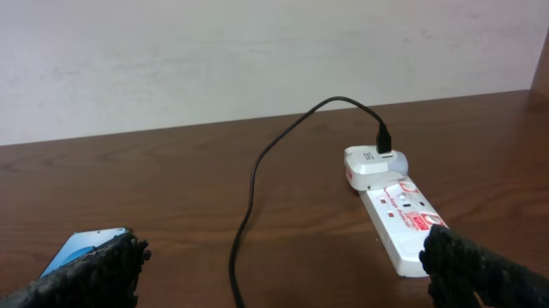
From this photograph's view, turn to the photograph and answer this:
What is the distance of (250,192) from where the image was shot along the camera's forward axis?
0.385 metres

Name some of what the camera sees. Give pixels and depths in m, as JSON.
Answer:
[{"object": "socket", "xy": [400, 215], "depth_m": 0.295}]

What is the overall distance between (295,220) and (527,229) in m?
0.242

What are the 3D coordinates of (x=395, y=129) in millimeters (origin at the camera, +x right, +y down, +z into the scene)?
(217, -43, 507)

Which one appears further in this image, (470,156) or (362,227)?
(470,156)

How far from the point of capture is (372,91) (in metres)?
0.609

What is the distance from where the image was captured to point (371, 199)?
32.4 cm

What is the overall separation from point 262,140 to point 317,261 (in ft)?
0.928

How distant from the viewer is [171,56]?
554mm

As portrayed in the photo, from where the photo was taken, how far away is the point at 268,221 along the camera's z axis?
34.5 centimetres

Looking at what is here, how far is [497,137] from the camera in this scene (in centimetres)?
44.7

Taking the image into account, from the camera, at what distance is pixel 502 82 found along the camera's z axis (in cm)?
60.7

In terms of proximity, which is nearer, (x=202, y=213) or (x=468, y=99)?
(x=202, y=213)

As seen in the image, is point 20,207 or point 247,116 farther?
point 247,116

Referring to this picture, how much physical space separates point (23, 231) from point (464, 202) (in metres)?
0.569

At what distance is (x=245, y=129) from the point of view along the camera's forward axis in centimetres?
57.8

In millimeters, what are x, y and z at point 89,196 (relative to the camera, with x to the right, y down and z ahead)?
(-286, 66, 435)

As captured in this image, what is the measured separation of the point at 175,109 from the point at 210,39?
167 millimetres
